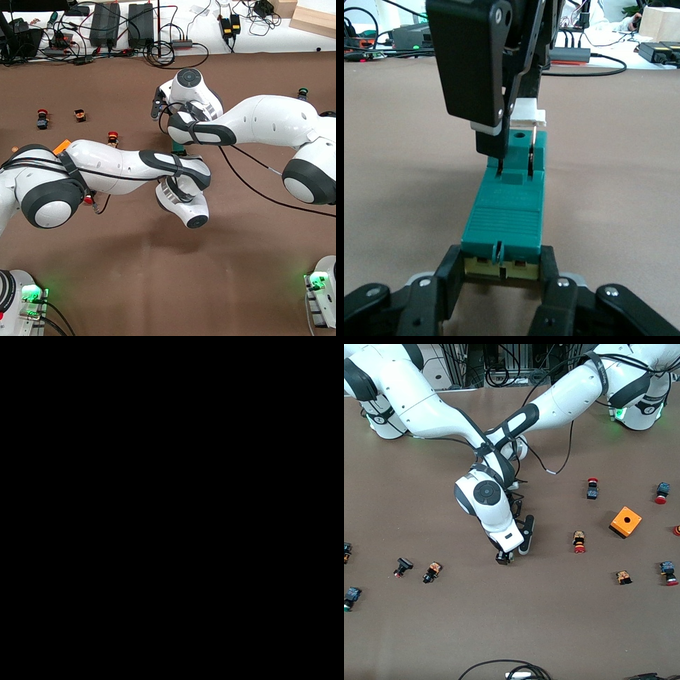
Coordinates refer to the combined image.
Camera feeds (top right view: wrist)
Q1. Which is nearer in depth, the point at x=644, y=79 or the narrow green rectangular load switch at x=504, y=214?
A1. narrow green rectangular load switch at x=504, y=214

Q2. Is the point at x=412, y=262 at less than 30 cm from the camera?
A2. Yes.

Q3. Which of the point at x=606, y=63 and the point at x=567, y=172 is at the front, depth-wise?
A3. point at x=567, y=172

Q4. Along the viewing direction, how far away is the point at x=398, y=68? Report lengths in cm.
A4. 56.7

